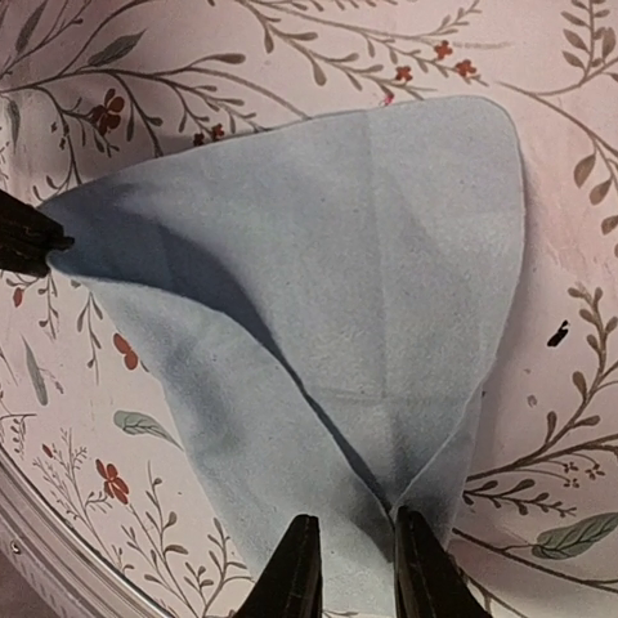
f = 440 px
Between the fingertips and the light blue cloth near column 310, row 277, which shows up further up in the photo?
The light blue cloth near column 310, row 277.

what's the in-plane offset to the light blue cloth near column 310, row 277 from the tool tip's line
Left: 1.0 centimeters, up: 5.1 centimeters.

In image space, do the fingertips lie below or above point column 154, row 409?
Below.

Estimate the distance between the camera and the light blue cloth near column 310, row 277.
Around 9.7 centimeters.

